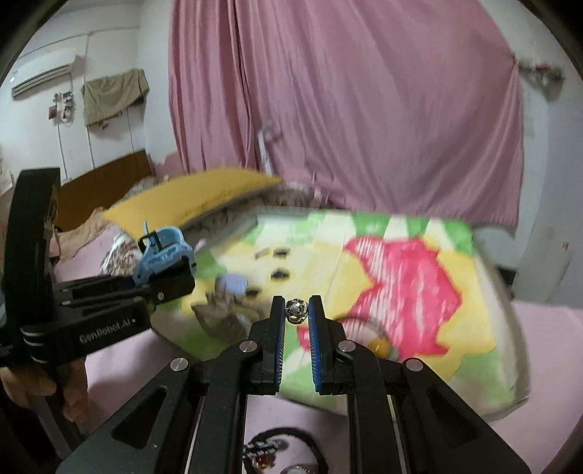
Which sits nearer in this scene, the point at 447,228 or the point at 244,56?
the point at 447,228

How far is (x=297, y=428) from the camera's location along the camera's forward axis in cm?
11.5

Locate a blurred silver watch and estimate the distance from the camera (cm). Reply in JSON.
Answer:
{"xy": [222, 313], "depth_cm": 16.4}

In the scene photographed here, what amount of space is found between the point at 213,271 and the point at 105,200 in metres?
2.291

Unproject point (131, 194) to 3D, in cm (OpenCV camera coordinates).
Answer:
(-156.2, -50.0, 171.8)

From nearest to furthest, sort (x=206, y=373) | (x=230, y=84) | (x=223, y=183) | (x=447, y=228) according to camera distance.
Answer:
(x=206, y=373), (x=447, y=228), (x=223, y=183), (x=230, y=84)

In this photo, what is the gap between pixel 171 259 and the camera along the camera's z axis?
0.487ft

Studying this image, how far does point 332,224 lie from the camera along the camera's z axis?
31.5 centimetres

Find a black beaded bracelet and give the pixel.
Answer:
[284, 452]

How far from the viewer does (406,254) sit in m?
0.257

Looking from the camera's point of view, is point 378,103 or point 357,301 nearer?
point 357,301

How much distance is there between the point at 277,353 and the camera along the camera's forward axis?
0.073 metres

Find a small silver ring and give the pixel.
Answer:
(296,309)

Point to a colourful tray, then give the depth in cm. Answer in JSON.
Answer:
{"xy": [400, 225], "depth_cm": 27.9}

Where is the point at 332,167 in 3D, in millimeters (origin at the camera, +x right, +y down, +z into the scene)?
(233, -455, 1242)

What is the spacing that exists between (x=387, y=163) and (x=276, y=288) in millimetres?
1077

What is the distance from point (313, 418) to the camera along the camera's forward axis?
0.395 ft

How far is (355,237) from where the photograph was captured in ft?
0.976

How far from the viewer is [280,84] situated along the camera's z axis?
3.526 feet

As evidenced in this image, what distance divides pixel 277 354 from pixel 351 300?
0.155m

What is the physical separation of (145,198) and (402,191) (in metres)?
1.185
